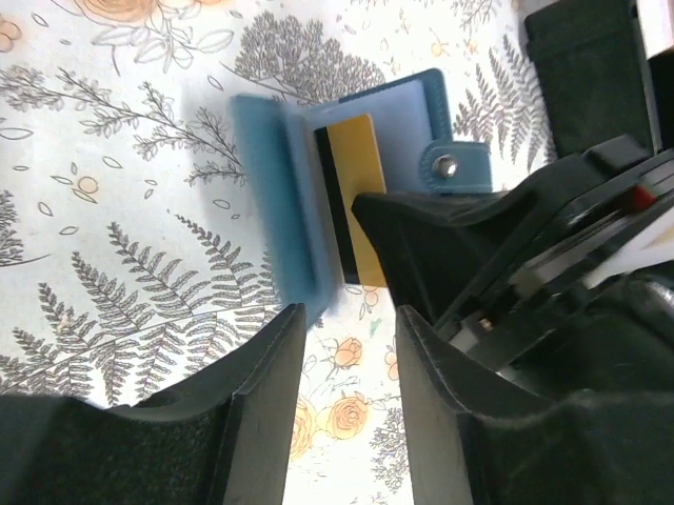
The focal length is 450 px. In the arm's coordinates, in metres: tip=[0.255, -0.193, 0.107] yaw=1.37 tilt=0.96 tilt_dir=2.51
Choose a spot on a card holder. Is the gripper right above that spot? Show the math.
Card holder: pixel (407, 105)
Where the gripper would land: (252, 287)
Error right in the picture: about 0.050 m
Error up in the picture: about 0.086 m
Picture right, in the arm's axes = (cos(yaw), sin(yaw)) = (cos(1.37), sin(1.37)) = (0.199, 0.980)
Picture up, in the arm's axes = (-sin(yaw), cos(yaw)) = (-0.980, 0.199)
Move = error right * picture right + error up * picture up = 0.050 * (0.199, 0.980) + 0.086 * (-0.980, 0.199) = (-0.074, 0.066) m
New position = tip + move = (0.255, -0.193) + (-0.074, 0.066) = (0.181, -0.127) m
Length of the move = sqrt((-0.074)^2 + 0.066^2) = 0.099 m
Lined up (within 0.02 m)? 0.099 >= 0.02, so no
